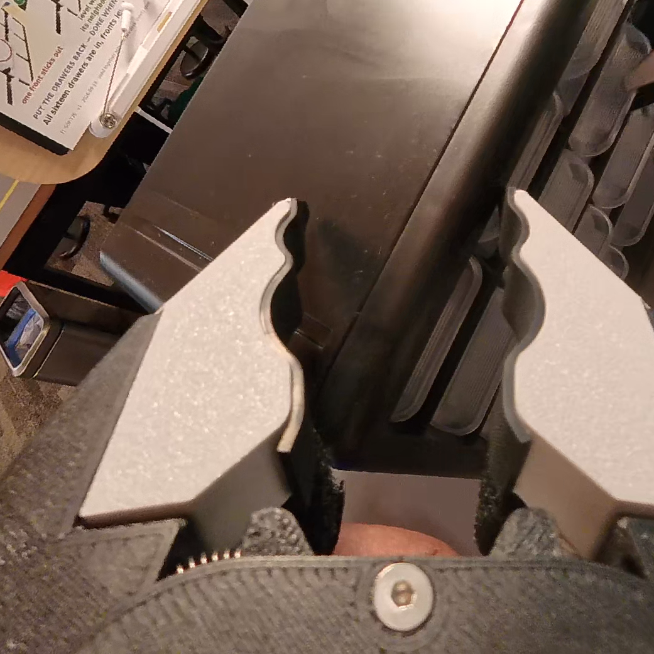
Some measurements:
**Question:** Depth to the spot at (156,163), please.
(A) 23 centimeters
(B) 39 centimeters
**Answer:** A

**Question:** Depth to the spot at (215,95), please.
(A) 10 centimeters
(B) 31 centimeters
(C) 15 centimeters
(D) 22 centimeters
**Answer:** D

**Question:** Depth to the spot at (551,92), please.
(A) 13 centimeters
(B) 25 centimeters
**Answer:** A

